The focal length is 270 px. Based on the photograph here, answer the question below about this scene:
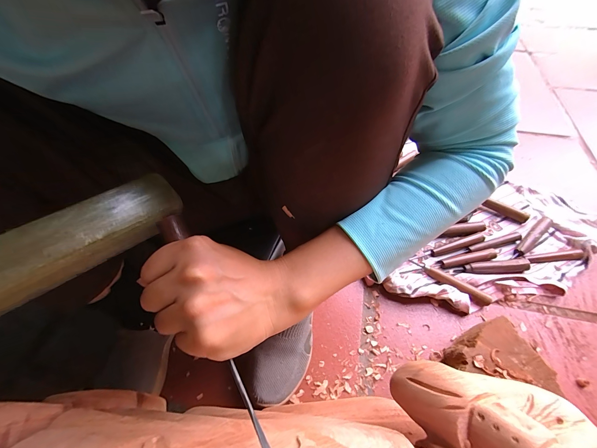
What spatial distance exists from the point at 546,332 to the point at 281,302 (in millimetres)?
522

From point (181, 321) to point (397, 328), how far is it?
0.391 metres

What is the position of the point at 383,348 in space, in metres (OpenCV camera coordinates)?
(0.135, 0.199, 0.431)

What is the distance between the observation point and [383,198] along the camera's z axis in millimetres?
208

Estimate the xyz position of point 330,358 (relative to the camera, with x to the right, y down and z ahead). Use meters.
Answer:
(0.049, 0.209, 0.422)

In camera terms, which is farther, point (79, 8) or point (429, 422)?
point (429, 422)

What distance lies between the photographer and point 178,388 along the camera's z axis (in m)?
0.397

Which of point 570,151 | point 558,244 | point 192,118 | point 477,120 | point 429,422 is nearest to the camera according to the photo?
point 477,120

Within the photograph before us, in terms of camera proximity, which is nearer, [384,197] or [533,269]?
[384,197]

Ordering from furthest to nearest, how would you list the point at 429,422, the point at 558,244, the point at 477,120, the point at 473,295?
the point at 558,244
the point at 473,295
the point at 429,422
the point at 477,120

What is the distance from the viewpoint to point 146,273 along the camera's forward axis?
17.8 centimetres

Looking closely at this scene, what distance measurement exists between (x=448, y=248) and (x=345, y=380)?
325 mm

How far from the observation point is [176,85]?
7.85 inches

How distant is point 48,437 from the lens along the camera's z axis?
7.74 inches

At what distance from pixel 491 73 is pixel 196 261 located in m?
0.217

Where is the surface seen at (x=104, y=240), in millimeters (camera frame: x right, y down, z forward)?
(-122, 10, 169)

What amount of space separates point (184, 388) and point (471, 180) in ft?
1.474

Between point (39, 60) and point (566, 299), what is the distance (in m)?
0.746

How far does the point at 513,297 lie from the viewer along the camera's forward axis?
48.5 cm

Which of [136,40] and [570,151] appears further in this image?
[570,151]

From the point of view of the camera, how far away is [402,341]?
44.0cm

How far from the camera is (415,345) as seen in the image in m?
0.435

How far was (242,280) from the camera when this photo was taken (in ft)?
0.579
